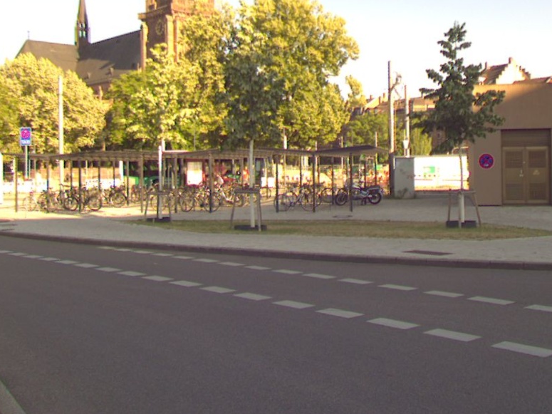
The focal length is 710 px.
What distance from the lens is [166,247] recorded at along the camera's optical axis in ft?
47.6

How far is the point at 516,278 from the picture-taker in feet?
32.8

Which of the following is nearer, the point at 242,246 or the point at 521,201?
the point at 242,246

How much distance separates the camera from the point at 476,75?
19.9 m

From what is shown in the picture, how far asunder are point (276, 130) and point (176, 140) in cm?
581

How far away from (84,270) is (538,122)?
783 inches

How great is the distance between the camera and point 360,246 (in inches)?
571

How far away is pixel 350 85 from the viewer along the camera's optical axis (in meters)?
73.7

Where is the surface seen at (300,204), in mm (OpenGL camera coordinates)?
(1036, 125, -28704)

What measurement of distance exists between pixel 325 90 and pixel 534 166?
50256mm

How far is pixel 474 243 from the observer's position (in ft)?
50.0

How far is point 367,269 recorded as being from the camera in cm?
1134

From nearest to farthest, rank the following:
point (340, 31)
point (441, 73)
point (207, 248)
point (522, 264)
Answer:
point (522, 264), point (207, 248), point (441, 73), point (340, 31)

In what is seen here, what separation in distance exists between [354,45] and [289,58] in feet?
23.7

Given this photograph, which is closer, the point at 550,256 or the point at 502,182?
the point at 550,256

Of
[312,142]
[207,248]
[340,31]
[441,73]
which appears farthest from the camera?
[312,142]

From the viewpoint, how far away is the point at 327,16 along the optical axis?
73607 mm

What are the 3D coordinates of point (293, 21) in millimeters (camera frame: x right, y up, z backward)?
(1773, 18471, -71639)

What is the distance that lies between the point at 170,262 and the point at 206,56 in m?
66.1

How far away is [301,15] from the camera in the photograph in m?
70.5

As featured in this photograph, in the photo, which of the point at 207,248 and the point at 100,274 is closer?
the point at 100,274

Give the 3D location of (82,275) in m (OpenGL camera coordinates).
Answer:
(-2.85, -0.97, -10.81)

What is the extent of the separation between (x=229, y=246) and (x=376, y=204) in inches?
693
